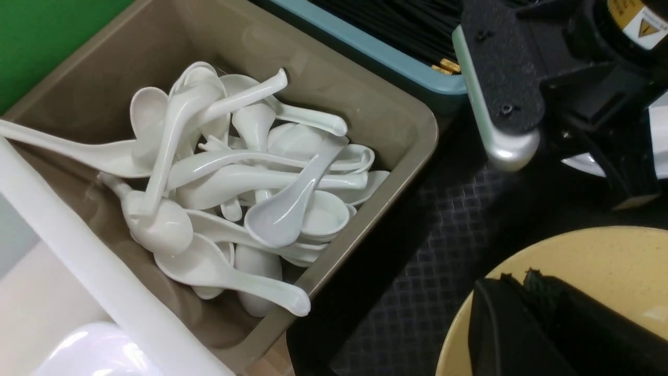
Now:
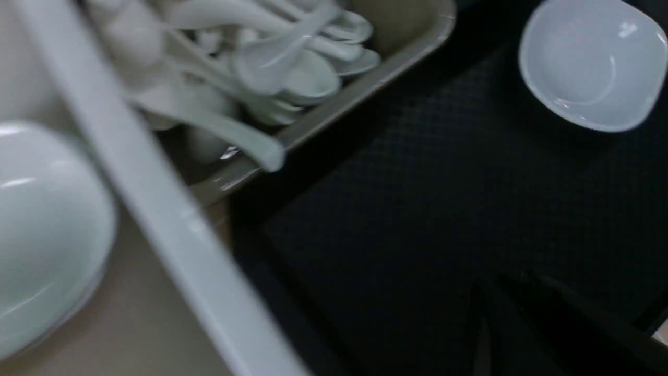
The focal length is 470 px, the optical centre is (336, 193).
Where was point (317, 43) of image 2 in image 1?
[326, 182]
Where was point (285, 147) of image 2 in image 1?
[308, 291]
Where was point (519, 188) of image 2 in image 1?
hidden
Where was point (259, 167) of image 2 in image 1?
[291, 313]
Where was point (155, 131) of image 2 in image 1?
[207, 302]
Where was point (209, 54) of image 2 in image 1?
[234, 222]
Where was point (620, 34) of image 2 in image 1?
hidden
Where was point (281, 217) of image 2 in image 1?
[337, 352]
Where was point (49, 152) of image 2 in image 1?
[119, 348]
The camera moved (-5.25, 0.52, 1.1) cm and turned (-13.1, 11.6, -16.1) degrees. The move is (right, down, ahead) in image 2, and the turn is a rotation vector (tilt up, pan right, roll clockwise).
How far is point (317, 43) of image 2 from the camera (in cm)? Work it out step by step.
Same point in image 1: (326, 182)
Lens distortion: small
Without the rotation = (326, 182) rotated by (13.1, -11.6, 16.1) degrees = (247, 55)
Parallax in x = 247 - 317 = -70 px
Pixels from centre = 247 - 336 = -89 px
Depth = (focal length * move right - pixels from centre * move ahead) / parallax = (470 * (-5.25) - (-89) * 1.1) / (-70) = (-2467.5 - (-97.9)) / (-70) = -2369.6 / (-70) = 33.9 cm
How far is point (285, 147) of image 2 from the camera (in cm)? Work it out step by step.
Same point in image 1: (308, 291)
Lens distortion: small
Without the rotation = (308, 291) rotated by (13.1, -11.6, 16.1) degrees = (201, 159)
Parallax in x = 201 - 285 = -84 px
Pixels from centre = 201 - 336 = -135 px
Depth = (focal length * move right - pixels from centre * move ahead) / parallax = (470 * (-5.25) - (-135) * 1.1) / (-84) = (-2467.5 - (-148.5)) / (-84) = -2319 / (-84) = 27.6 cm
